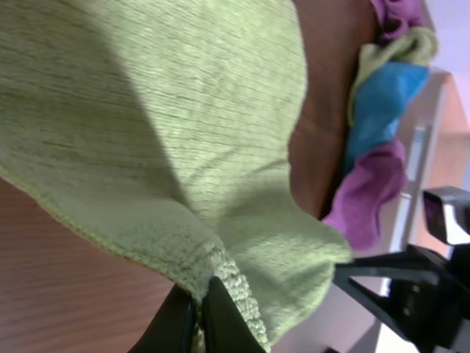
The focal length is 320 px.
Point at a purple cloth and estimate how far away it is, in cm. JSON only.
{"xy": [376, 179], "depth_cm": 47.9}
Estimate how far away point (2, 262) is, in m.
0.168
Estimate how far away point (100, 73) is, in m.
0.184
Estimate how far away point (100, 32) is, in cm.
18.0
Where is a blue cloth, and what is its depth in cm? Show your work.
Position in the image: (385, 94)
Edge pixels: (345, 165), (404, 63)
Size in pixels = sqrt((404 - 345)**2 + (165 - 63)**2) = 118 px
True size ~ 16.2 cm
Depth = focal length * true size / size in pixels = 320 * 16.2 / 118 = 43.9 cm
